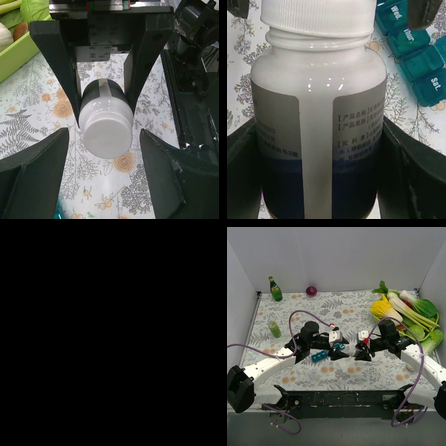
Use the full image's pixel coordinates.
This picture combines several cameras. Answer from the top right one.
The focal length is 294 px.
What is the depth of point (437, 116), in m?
0.308
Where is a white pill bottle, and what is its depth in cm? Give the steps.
Pixel: (318, 145)
Endpoints: (253, 105), (383, 117)
Span in the image = sqrt((383 - 253)**2 + (117 - 105)**2) = 131 px
Real span ~ 4.6 cm
Distance = focal length * real span / span in the image = 294 * 4.6 / 131 = 10.3 cm
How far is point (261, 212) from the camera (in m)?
0.273
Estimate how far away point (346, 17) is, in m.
0.087
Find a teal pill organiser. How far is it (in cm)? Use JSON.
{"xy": [392, 15], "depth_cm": 30.7}
